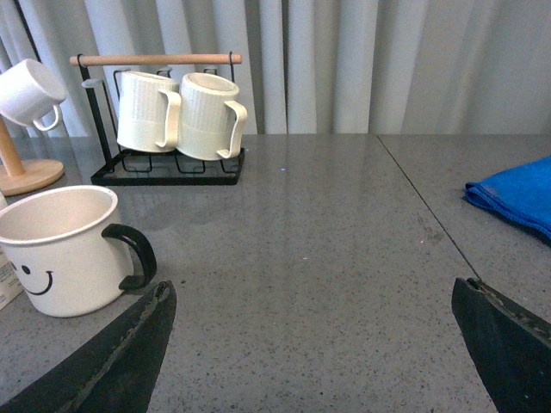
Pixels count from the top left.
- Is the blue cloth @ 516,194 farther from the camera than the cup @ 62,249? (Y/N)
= Y
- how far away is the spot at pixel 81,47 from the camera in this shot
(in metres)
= 0.678
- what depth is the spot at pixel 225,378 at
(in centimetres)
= 24.6
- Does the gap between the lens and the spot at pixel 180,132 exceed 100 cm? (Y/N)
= N
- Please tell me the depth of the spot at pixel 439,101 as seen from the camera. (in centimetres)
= 72.2
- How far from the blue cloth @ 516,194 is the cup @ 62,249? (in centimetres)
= 50.1
